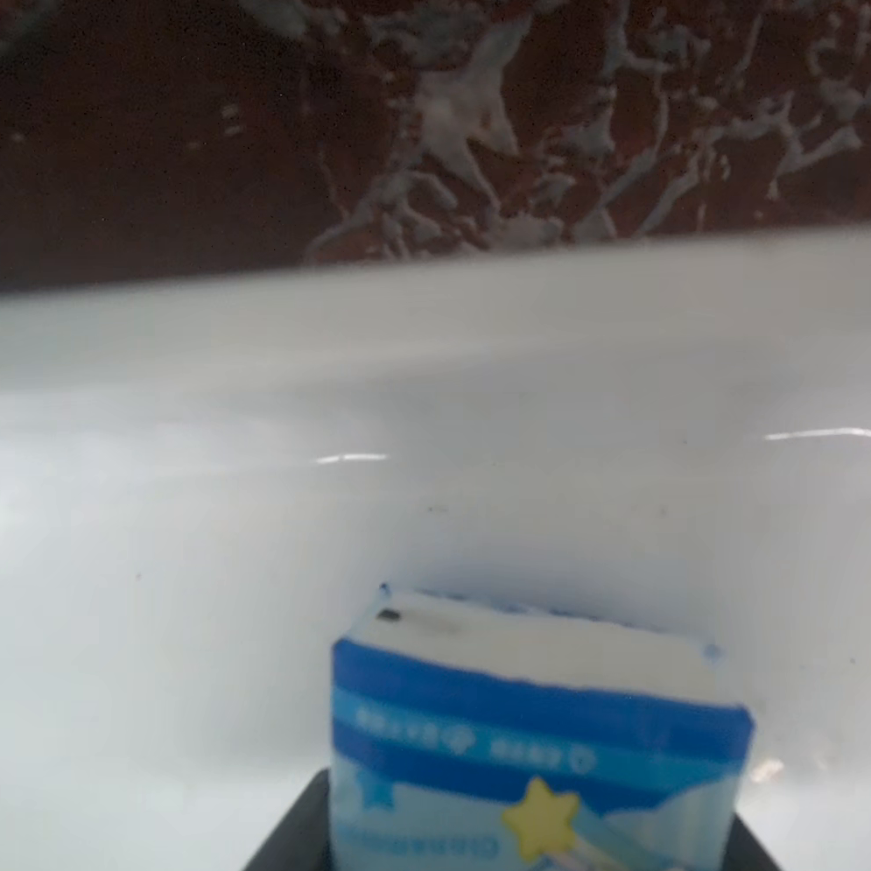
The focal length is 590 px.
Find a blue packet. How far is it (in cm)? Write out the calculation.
Position in the image: (539, 744)
Edge pixels: (330, 791), (733, 799)
Span in pixels = sqrt((733 - 330)**2 + (799 - 791)**2) = 403 px
Physical span ~ 4.8 cm
Distance = focal length * physical span / span in pixels = 590 * 4.8 / 403 = 7.0 cm
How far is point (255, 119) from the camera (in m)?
0.099
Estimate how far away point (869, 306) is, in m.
0.098
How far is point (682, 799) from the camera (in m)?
0.066
